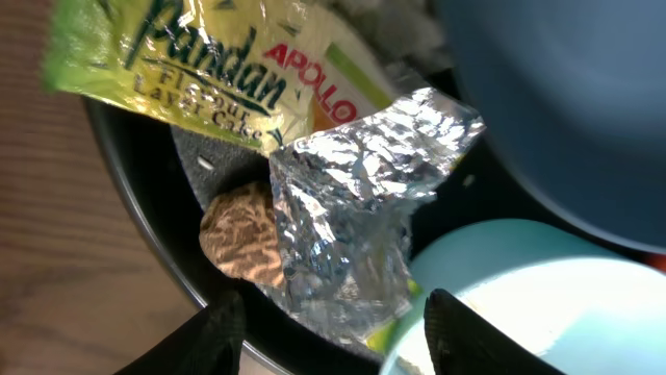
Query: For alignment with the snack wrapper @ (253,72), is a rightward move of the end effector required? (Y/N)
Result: N.
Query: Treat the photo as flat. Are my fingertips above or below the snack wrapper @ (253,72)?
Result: Below.
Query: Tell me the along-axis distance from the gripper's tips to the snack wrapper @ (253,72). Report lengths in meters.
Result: 0.03 m.
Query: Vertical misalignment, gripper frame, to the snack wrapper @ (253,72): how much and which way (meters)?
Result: 0.06 m up.
